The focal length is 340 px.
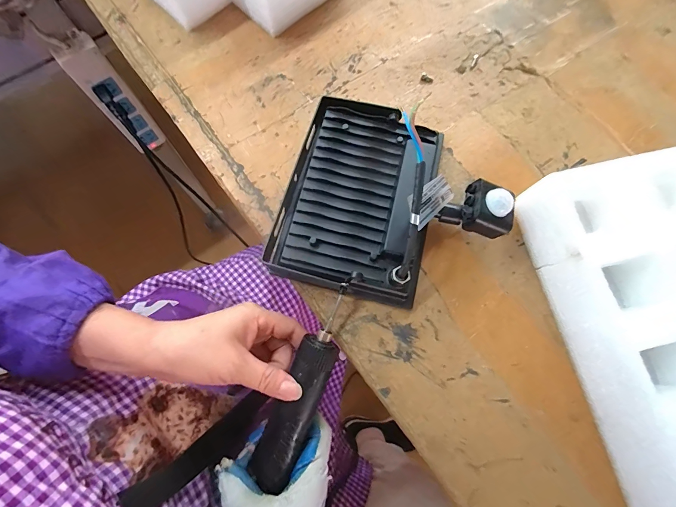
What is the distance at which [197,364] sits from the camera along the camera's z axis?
246 mm

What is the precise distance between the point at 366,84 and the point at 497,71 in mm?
151

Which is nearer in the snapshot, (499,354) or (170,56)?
(499,354)

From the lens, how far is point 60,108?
1153mm

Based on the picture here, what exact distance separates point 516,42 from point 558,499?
457 mm

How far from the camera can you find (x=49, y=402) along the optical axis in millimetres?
274

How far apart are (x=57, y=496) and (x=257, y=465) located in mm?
132

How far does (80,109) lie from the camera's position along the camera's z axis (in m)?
1.170

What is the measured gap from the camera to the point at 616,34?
39.9 centimetres

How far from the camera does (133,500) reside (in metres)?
0.243

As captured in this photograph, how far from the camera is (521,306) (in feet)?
1.006

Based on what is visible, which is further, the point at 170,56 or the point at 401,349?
the point at 170,56

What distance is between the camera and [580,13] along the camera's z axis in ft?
1.333

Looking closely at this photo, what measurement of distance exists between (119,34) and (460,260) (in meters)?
0.436

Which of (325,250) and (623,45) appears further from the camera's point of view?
(623,45)

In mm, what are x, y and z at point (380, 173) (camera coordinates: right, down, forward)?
(40, -76, 320)

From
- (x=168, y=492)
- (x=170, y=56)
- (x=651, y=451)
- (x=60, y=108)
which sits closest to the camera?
(x=651, y=451)

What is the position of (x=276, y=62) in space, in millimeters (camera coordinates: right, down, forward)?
(-67, -208, 369)

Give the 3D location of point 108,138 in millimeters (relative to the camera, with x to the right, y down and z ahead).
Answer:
(-853, -427, 1261)

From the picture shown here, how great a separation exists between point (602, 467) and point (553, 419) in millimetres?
52

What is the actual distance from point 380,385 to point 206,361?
0.142 metres

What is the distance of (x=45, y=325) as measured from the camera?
0.240 metres

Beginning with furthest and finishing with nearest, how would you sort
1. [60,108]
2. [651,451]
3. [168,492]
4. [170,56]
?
[60,108]
[170,56]
[168,492]
[651,451]
